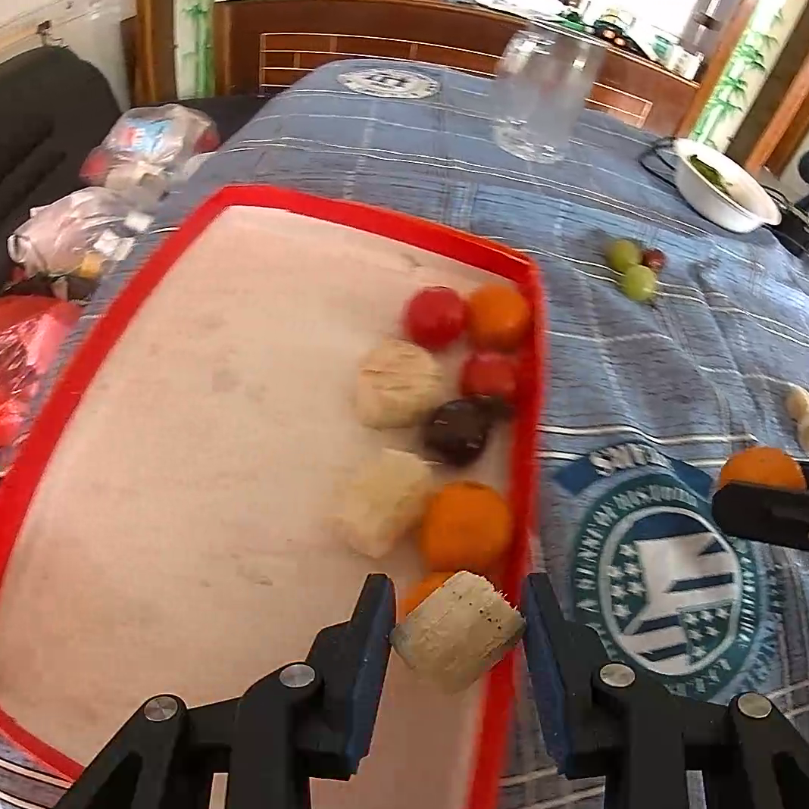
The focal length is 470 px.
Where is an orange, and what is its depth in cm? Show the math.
Position in the image: (468, 520)
Endpoints: (421, 524), (512, 530)
Span in the image = √((512 - 421)² + (530 - 524)²) = 91 px
True span ≈ 3.3 cm
Distance = focal length · true span / span in the image = 470 · 3.3 / 91 = 17.0 cm
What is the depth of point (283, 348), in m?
0.212
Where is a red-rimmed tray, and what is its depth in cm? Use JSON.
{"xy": [101, 596], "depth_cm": 13.8}
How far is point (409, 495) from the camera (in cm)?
16.7
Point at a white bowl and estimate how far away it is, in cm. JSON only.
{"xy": [763, 213], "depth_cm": 40.9}
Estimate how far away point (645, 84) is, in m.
0.791
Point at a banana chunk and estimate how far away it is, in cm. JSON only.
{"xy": [463, 626], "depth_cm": 10.6}
